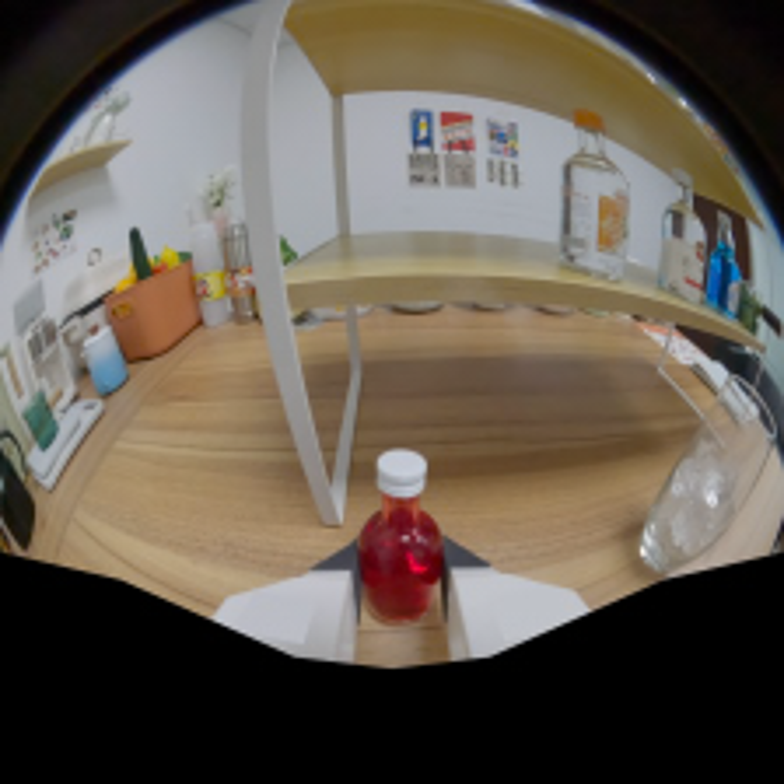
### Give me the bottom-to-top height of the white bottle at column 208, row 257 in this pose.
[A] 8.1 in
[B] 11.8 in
[A]

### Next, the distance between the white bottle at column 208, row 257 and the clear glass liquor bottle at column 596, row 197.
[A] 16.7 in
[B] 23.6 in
[B]

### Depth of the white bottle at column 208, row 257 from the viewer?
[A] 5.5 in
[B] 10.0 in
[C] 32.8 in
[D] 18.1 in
[D]

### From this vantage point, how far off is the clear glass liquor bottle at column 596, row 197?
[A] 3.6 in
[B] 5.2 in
[A]

